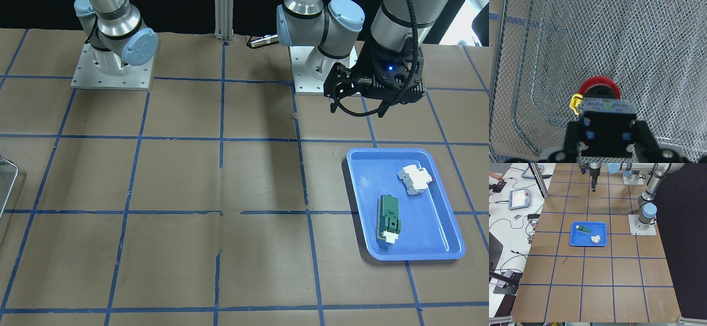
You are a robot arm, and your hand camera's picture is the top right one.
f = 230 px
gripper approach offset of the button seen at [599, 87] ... 3.7 centimeters.
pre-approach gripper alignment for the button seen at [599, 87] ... Left by 0.3 centimeters / up by 2.3 centimeters.
